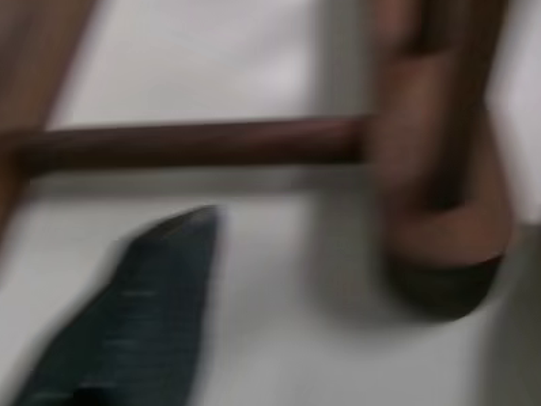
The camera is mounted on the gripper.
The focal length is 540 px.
**Question:** Say the depth of the spot at (269, 232). Answer in metres. Round it.
**Answer:** roughly 0.11 m

**Question:** camera to the spot at (381, 295) distance pls
Answer in metres. Round it.
**Answer:** roughly 0.10 m

**Question:** Judging from the image, how far is the spot at (146, 314) from the spot at (18, 27)? Answer in metres. Round it.
**Answer:** roughly 0.09 m

**Question:** What's the depth of the spot at (509, 183) in this frame? Answer in metres. Round it.
**Answer:** roughly 0.09 m

**Question:** What's the camera depth reading for the spot at (146, 314)? Answer in metres. Round it.
**Answer:** roughly 0.08 m

